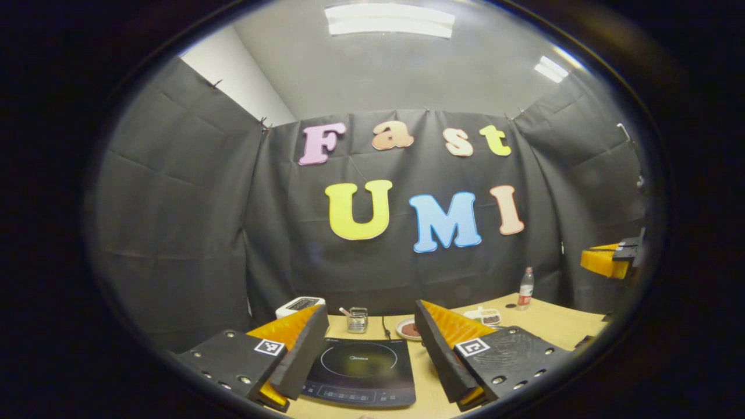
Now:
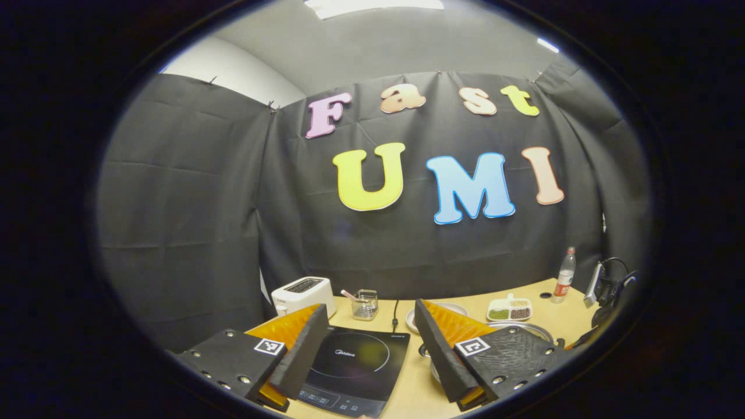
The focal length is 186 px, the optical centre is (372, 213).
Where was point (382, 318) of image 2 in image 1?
[374, 331]
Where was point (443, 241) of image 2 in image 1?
[421, 266]
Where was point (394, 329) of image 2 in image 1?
[390, 337]
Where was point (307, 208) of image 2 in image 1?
[298, 232]
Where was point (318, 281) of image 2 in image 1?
[314, 301]
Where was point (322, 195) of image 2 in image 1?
[313, 222]
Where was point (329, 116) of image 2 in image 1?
[323, 145]
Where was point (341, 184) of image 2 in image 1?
[332, 214]
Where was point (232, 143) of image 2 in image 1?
[225, 157]
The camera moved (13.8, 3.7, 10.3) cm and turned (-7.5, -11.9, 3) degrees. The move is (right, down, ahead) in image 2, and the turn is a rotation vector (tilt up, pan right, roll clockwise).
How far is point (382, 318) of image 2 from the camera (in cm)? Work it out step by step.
Match in image 1: (374, 331)
Lens distortion: too large to triangulate
Depth ≈ 58.7 cm
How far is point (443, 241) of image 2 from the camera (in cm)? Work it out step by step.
Match in image 1: (421, 266)
Lens distortion: too large to triangulate
Depth ≈ 73.3 cm
